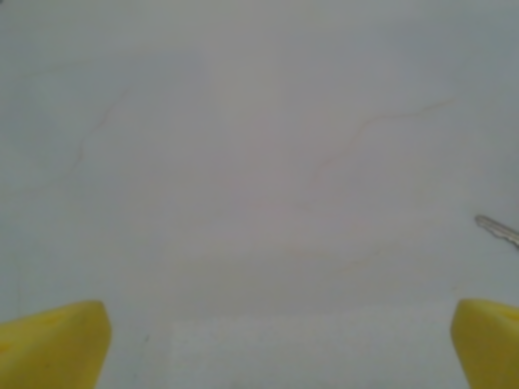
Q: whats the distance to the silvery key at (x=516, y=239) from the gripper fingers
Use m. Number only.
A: 0.167
